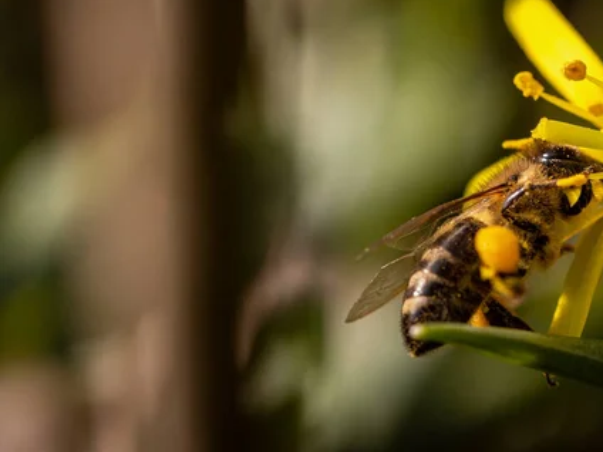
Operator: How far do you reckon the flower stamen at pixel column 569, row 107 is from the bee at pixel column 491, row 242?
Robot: I get 0.9cm.
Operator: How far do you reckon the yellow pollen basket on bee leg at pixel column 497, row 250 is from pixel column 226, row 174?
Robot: I get 2.6cm.
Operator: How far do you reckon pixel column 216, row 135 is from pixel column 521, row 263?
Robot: I get 2.5cm.
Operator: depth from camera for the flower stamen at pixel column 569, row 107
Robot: 8.2cm, roughly.
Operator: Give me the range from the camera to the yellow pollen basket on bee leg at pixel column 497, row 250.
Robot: 7.6cm, roughly.
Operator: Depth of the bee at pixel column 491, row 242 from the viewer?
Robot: The bee at pixel column 491, row 242 sits about 7.6cm away.
